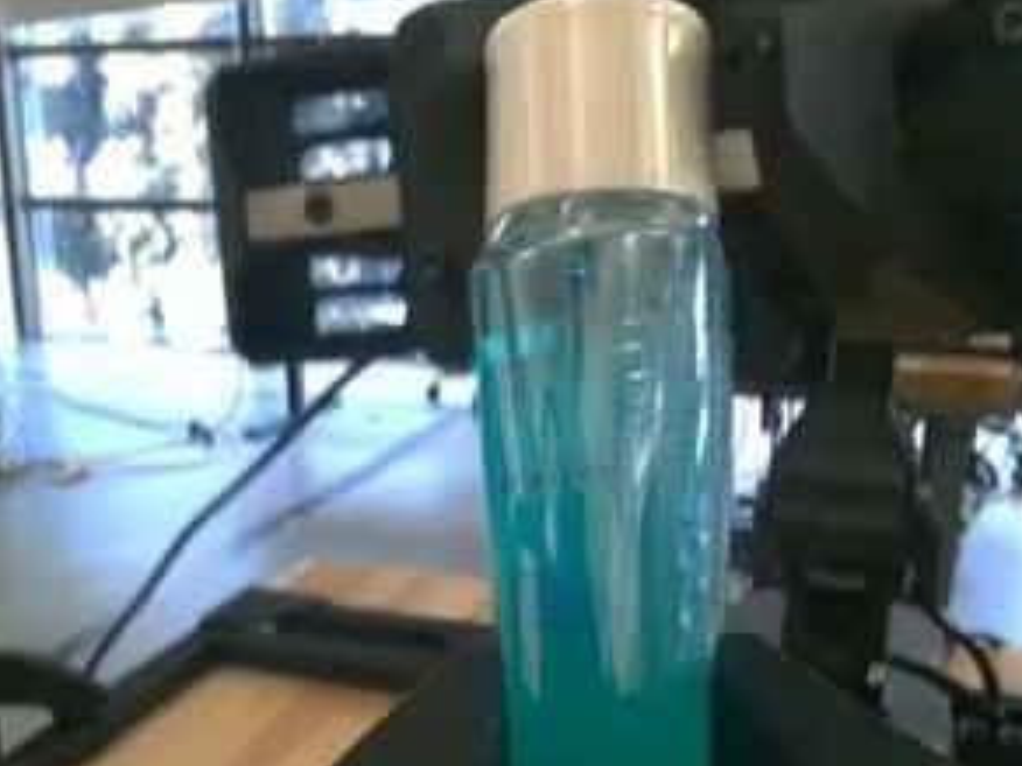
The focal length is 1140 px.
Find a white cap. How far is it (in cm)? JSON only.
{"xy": [596, 54], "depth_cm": 10.6}
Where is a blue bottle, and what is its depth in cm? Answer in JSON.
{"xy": [596, 288], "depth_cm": 10.1}
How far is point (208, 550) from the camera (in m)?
3.215
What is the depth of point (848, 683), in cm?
58.1
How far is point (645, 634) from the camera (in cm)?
9.8
